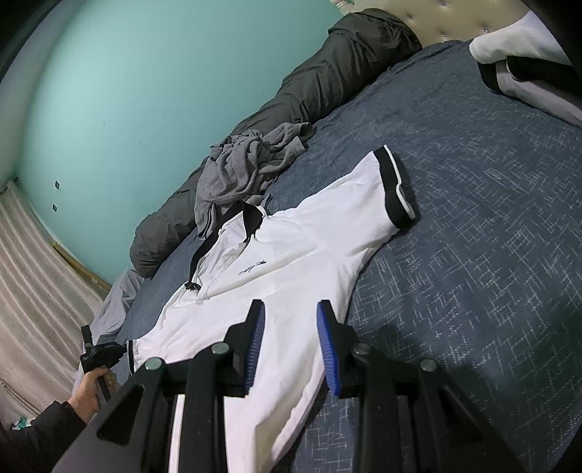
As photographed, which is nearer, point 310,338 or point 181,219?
point 310,338

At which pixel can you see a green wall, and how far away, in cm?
[146, 91], 77.6 cm

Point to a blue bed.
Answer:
(491, 237)

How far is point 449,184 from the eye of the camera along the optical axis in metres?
0.169

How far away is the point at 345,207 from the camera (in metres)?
0.253

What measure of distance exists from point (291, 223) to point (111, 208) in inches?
59.99

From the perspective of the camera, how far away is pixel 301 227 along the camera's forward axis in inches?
11.97

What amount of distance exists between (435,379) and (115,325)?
155.6 centimetres

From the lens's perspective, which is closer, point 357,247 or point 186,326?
point 357,247

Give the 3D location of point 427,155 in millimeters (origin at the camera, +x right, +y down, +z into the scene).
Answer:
(161, -111, 215)

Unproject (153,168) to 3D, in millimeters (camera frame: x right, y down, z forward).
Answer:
(-789, -462, 1044)

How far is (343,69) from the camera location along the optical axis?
58.0cm

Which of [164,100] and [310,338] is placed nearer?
[310,338]

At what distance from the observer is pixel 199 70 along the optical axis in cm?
76.4

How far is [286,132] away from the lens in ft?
2.174

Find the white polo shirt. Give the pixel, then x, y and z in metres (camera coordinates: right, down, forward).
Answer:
(291, 255), at (-0.001, 0.007, 0.275)

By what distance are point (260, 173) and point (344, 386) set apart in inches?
23.77

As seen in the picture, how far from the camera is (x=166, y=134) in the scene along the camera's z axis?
37.12 inches

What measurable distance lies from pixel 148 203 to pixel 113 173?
1.116ft

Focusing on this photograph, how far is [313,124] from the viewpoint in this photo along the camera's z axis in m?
0.719
